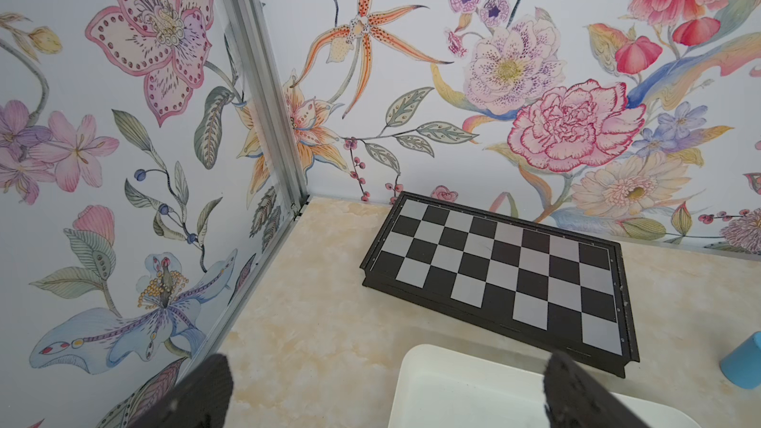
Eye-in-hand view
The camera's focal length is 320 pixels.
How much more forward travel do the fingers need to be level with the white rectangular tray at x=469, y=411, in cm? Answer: 13.3 cm
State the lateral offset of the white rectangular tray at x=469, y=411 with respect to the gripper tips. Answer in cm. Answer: right 8.2 cm
